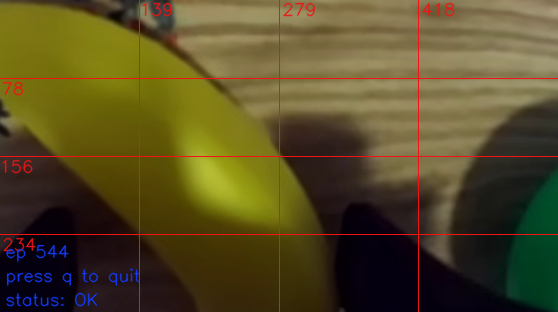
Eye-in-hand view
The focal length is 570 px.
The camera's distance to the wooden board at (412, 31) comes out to 14 cm.
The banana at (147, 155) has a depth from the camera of 11 cm.
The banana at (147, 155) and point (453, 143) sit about 9 cm from each other.
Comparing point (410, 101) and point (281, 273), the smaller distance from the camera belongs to point (281, 273).
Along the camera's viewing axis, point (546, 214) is 13 cm out.
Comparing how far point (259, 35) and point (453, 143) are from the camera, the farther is point (453, 143).
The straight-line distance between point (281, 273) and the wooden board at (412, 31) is 7 cm.
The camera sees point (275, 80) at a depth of 14 cm.
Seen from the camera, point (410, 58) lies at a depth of 14 cm.
